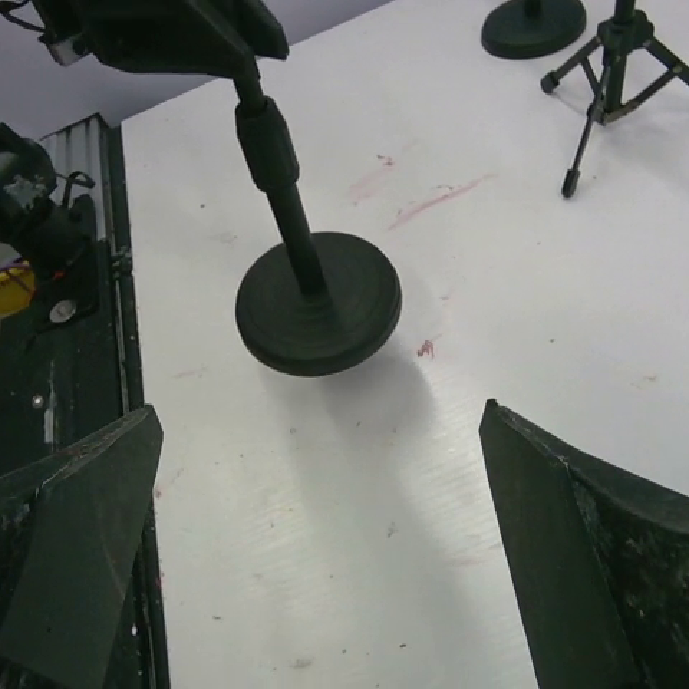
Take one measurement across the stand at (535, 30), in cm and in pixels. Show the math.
Real span: about 10.5 cm
Endpoints: (483, 30), (583, 30)
Span in pixels = 583 - 483 = 100 px
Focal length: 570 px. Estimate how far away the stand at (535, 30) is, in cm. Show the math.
Distance = focal length * real span / span in pixels = 570 * 10.5 / 100 = 59.9 cm
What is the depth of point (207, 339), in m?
0.497
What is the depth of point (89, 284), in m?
0.573
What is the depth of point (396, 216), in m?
0.518
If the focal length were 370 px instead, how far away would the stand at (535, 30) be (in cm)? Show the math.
Distance = focal length * real span / span in pixels = 370 * 10.5 / 100 = 38.9 cm
